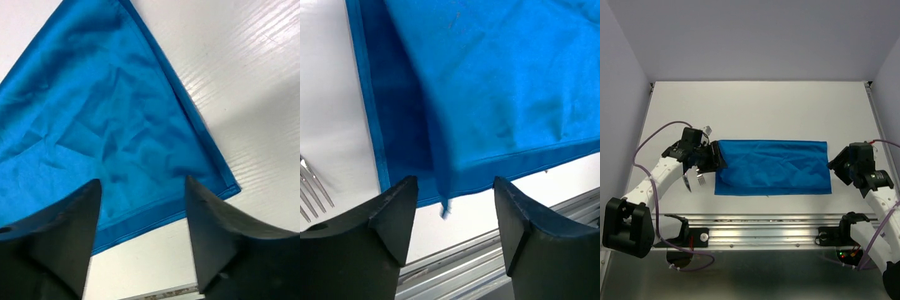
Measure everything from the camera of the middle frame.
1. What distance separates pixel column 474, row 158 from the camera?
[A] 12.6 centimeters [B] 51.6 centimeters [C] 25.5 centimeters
[C]
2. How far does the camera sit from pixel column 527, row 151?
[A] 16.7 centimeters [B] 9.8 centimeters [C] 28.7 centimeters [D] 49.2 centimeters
[C]
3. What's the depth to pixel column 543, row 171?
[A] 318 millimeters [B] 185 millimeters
[A]
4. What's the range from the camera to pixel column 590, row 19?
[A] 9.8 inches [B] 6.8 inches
[A]
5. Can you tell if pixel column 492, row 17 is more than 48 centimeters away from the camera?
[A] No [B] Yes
[A]
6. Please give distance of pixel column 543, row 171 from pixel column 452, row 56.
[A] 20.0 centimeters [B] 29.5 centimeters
[A]
